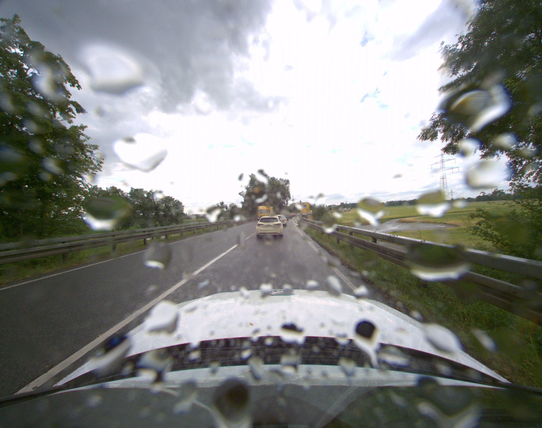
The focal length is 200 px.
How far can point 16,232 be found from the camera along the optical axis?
8.80 metres

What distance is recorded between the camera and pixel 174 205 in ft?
151

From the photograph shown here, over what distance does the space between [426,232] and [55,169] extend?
45831 millimetres

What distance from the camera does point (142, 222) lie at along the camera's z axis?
3936 centimetres

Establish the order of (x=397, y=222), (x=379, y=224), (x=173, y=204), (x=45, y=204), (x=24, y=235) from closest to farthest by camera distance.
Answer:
(x=24, y=235) → (x=45, y=204) → (x=173, y=204) → (x=379, y=224) → (x=397, y=222)

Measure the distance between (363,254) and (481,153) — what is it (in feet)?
16.9

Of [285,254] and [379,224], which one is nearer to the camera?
[285,254]

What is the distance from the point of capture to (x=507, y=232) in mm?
3692

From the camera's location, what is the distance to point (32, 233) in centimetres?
930

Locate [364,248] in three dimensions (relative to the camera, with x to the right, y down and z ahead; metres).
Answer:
(2.59, 1.01, 5.83)

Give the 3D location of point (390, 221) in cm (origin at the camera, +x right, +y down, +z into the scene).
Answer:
(4173, 305, 7296)

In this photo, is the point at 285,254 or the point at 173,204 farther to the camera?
the point at 173,204

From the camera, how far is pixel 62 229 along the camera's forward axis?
398 inches

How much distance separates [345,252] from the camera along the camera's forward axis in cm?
726

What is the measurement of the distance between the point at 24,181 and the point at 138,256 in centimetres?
486

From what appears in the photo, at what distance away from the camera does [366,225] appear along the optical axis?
66500mm

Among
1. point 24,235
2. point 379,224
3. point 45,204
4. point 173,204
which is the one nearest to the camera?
point 24,235

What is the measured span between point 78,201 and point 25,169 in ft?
11.3

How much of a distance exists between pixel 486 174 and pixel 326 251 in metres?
5.19

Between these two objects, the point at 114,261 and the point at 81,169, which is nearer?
the point at 114,261

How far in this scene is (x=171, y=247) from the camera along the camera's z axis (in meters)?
9.81

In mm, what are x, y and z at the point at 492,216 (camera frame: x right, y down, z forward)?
(5849, 99, 5442)

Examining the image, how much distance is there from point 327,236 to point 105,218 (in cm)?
6954
